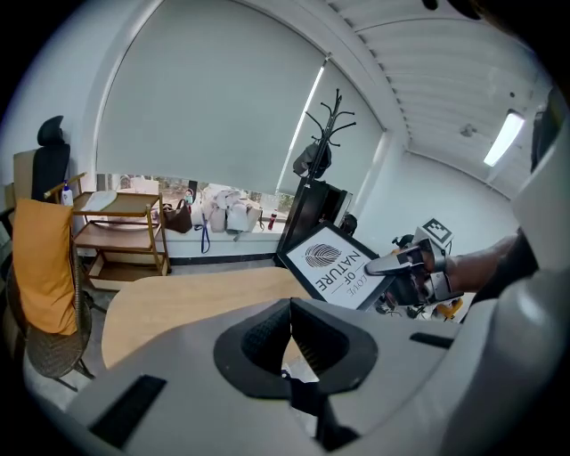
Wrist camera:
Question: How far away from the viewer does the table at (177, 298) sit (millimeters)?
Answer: around 411 mm

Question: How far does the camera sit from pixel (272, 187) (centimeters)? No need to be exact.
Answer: around 138 cm

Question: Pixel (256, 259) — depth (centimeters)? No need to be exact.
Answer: around 149 cm

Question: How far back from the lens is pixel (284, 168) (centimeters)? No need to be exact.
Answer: around 134 cm

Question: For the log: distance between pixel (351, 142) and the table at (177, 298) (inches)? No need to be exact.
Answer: around 91 in

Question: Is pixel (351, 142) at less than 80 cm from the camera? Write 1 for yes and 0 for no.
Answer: 0

